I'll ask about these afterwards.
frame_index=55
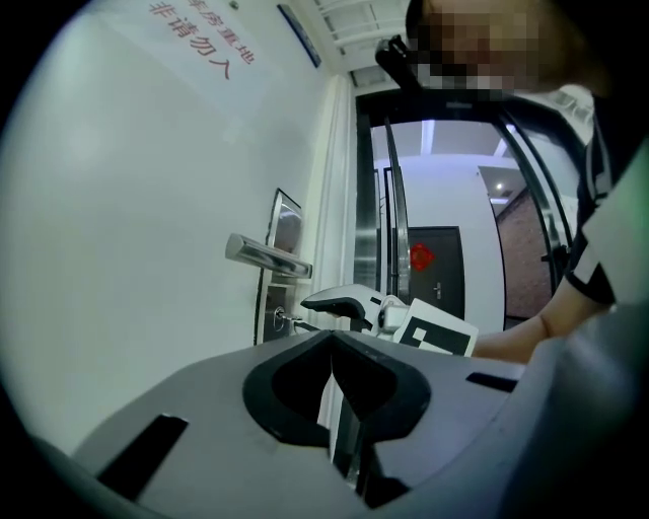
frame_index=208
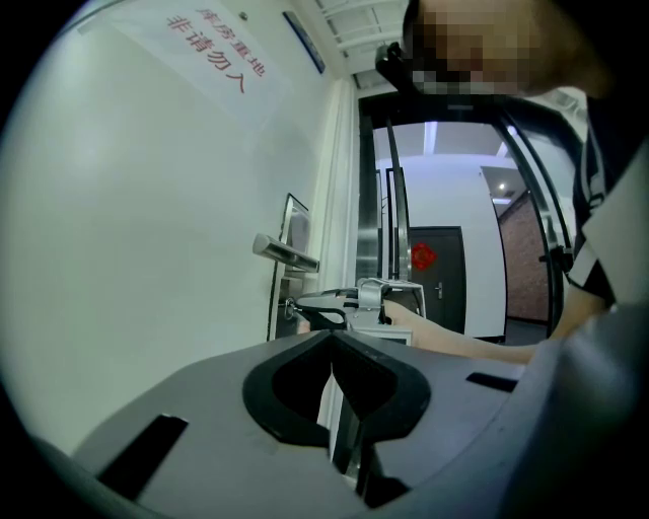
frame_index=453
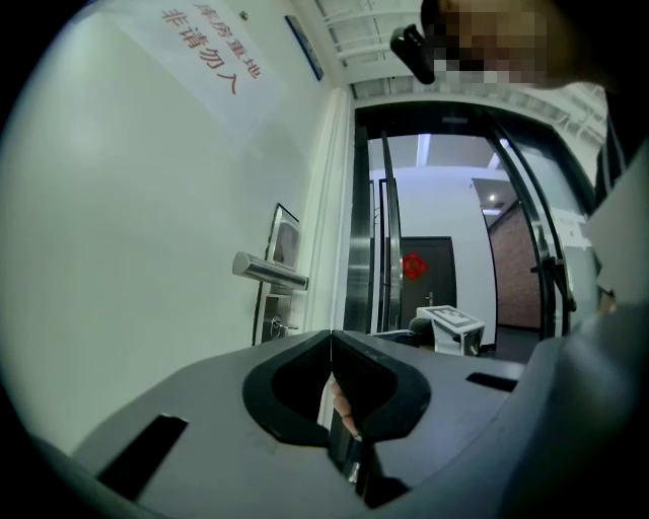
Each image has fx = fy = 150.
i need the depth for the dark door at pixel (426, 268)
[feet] About 9.3 ft
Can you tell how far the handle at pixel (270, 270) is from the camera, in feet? About 0.5 ft
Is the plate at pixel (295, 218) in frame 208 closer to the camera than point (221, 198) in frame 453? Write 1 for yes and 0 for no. 0
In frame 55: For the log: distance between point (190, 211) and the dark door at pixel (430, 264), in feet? About 11.3 ft
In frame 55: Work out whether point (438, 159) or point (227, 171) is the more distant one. Point (438, 159)
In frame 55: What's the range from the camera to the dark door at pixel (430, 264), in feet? About 9.0 ft
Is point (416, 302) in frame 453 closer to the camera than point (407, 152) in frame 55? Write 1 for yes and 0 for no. 1
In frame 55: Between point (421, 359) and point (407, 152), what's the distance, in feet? About 15.4 ft
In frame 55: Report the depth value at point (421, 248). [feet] About 9.3 ft
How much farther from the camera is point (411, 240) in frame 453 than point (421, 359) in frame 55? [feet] 9.8 ft
